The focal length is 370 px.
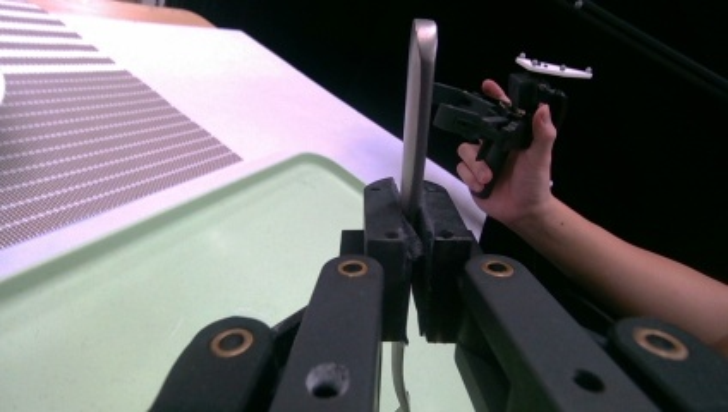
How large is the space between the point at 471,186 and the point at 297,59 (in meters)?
0.898

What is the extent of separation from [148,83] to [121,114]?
7.2 cm

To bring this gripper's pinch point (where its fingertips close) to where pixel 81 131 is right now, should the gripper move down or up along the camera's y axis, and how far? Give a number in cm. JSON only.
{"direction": "up", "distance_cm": 5.7}

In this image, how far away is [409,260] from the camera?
0.084 m

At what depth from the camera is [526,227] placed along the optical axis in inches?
17.32

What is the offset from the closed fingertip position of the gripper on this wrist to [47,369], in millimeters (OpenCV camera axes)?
(-141, 66, 42)

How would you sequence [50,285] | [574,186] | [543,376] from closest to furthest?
[543,376]
[50,285]
[574,186]

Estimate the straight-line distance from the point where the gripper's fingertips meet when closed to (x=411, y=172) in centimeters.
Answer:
2.2

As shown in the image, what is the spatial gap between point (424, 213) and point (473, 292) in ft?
0.085

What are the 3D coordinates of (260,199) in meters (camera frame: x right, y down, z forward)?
(-0.085, -0.005, 0.305)

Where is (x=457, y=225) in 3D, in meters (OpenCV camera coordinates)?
(0.022, 0.005, 0.087)

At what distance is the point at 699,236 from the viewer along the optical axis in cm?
92.1

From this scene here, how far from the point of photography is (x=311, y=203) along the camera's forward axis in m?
0.339

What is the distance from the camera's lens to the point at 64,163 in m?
0.240

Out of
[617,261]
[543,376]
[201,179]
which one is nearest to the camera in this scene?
[543,376]

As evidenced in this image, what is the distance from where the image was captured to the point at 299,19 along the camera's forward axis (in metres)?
1.123

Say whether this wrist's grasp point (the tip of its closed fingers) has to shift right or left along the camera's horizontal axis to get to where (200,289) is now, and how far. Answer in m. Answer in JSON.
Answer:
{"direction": "left", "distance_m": 0.106}

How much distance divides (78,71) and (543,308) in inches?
15.99

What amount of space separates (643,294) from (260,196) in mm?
411

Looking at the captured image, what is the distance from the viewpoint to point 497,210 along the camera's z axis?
1.492 ft

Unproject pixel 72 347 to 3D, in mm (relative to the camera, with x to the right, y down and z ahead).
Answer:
(-129, 63, 164)

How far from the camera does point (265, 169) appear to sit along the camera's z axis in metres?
0.324

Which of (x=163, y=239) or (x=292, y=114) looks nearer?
(x=163, y=239)

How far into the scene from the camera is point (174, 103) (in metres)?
0.359

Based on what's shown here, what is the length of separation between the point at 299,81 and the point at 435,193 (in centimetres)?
52.0

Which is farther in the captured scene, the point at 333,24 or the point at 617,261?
the point at 333,24

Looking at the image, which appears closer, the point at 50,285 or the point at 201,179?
the point at 50,285
